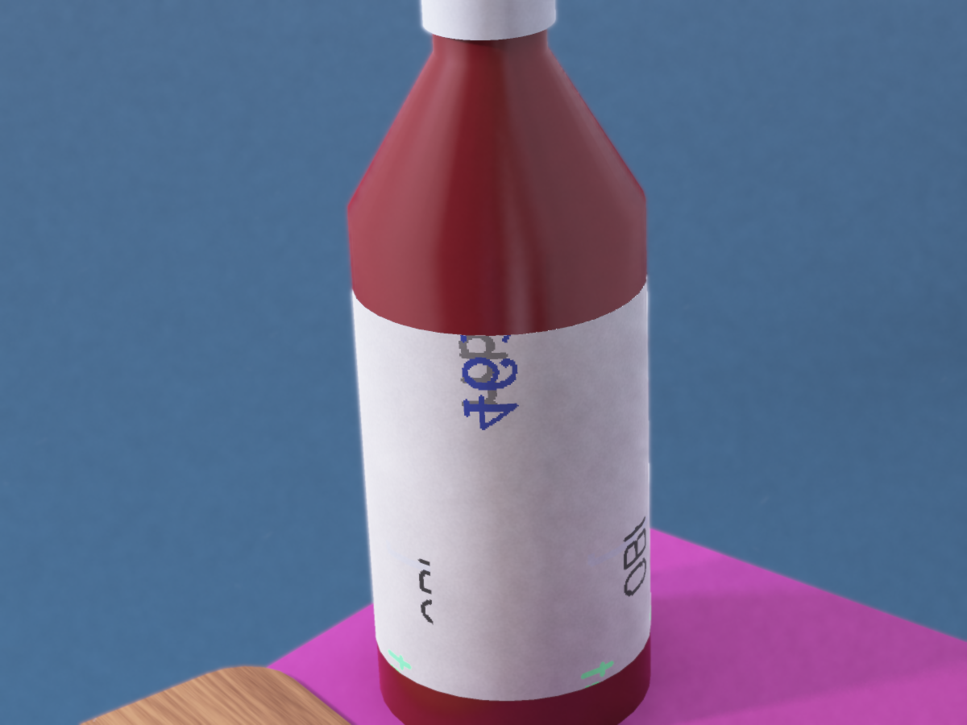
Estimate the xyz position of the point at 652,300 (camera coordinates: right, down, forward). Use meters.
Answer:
(0.197, -0.072, 2.578)

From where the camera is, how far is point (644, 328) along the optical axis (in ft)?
1.697

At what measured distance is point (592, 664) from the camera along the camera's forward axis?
1.747ft

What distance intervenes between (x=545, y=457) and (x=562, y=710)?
0.069m

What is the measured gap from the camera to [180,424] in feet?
7.635

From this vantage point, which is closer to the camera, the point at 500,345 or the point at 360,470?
the point at 500,345

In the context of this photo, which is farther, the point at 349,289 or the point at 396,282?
the point at 349,289

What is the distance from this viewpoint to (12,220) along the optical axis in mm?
2907

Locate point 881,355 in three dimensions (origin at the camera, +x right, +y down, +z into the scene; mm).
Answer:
(435, -7, 2414)

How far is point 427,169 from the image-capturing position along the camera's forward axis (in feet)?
1.605

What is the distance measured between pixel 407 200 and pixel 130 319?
2.135 meters

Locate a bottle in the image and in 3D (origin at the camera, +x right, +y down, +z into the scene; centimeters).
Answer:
(504, 387), at (0.5, 0.6, 49.6)

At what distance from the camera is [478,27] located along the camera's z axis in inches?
18.97

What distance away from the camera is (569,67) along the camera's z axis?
3429mm

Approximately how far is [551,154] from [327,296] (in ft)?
7.058

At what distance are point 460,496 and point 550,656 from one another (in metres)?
0.048

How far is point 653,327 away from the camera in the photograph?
250.8 cm

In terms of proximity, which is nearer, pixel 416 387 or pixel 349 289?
pixel 416 387
